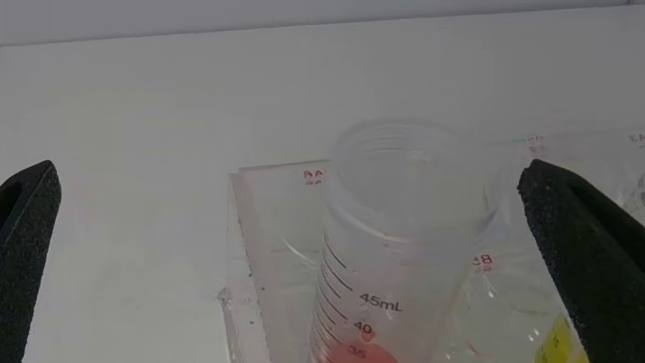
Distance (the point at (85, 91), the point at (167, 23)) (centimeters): 6.5
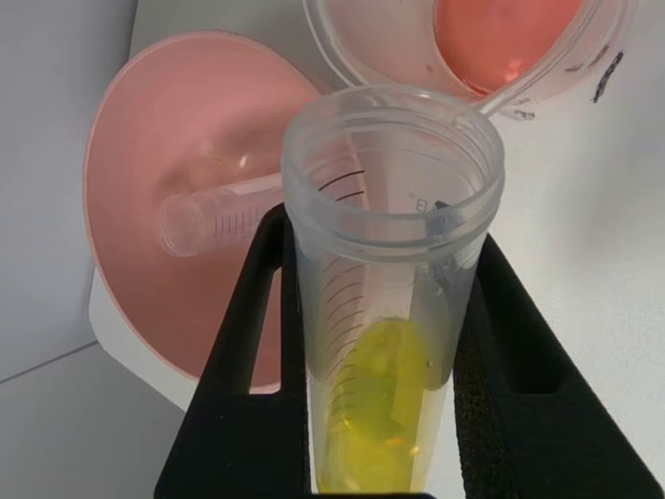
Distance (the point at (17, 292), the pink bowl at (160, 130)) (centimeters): 15.8
